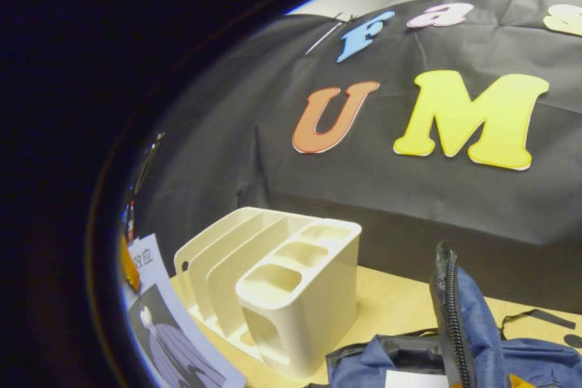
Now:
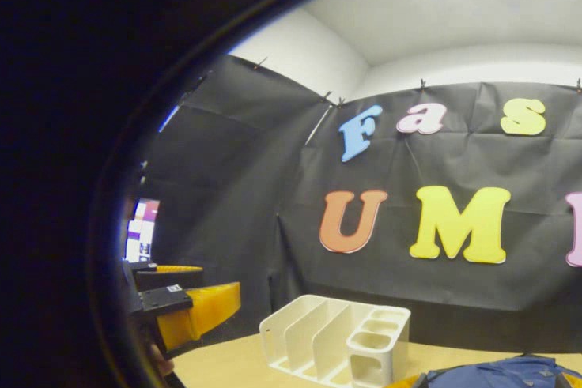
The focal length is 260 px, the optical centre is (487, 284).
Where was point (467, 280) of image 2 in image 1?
[469, 188]
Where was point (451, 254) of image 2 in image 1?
[451, 152]
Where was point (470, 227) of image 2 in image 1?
[484, 118]
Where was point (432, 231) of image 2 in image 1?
[429, 120]
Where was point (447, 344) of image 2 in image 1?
[429, 280]
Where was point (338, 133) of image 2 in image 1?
[340, 41]
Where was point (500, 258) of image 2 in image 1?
[523, 162]
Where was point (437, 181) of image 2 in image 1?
[447, 66]
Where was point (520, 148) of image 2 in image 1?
[568, 45]
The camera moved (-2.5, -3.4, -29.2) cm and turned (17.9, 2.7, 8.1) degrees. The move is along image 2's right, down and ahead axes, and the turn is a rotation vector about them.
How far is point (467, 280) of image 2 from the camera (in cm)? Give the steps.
In image 1: (469, 188)
Lens distortion: too large to triangulate
Depth by eye ≈ 90.4 cm
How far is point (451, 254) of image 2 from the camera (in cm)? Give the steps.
In image 1: (451, 152)
Lens distortion: too large to triangulate
Depth by eye ≈ 91.6 cm
